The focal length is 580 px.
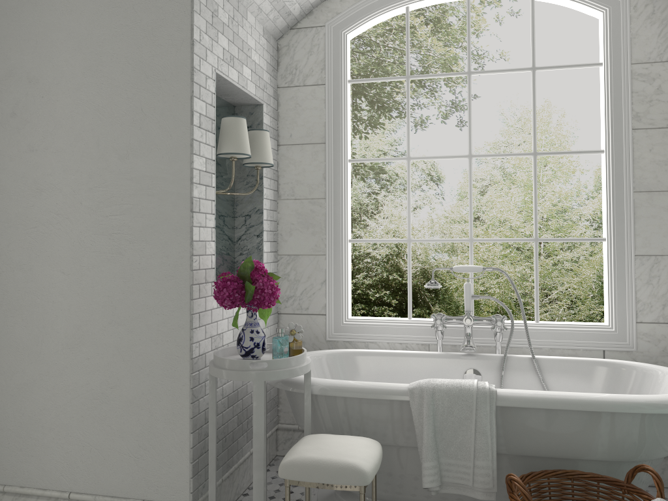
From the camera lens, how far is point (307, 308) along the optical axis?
3.76 m

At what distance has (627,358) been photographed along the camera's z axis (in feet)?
10.9

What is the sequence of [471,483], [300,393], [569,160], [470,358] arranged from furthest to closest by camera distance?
1. [569,160]
2. [470,358]
3. [300,393]
4. [471,483]

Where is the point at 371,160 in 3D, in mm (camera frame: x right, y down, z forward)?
(242, -425, 3724)

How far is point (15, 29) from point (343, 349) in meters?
2.44

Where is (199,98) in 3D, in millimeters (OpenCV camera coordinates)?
(-637, -602, 2732)

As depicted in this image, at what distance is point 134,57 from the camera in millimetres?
2738

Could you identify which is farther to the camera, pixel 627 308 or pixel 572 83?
pixel 572 83

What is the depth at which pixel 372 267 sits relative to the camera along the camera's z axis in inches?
347

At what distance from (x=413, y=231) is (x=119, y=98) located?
638 centimetres

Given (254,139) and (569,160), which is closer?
(254,139)

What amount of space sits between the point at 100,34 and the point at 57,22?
0.25m

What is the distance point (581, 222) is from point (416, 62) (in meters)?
3.36

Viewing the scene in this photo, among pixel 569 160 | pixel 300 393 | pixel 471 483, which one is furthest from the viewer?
pixel 569 160

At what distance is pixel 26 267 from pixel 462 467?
7.35ft

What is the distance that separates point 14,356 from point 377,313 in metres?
6.38

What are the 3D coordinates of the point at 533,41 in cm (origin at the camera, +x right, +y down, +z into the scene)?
(121, -112, 352)

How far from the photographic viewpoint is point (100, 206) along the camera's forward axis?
9.05ft

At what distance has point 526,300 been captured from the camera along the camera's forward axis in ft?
27.3

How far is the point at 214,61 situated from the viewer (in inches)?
114

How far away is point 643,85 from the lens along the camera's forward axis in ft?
11.0

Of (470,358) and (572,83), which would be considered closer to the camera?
(470,358)

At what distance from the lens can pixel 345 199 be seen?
3722 millimetres
